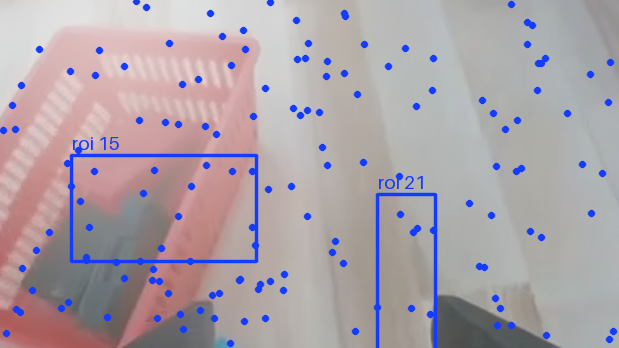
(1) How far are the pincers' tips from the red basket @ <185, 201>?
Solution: 10.4 centimeters.
